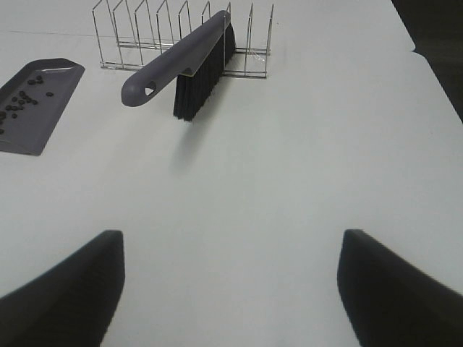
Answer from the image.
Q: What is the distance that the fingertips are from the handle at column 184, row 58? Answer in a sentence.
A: The gap is 13.7 in.
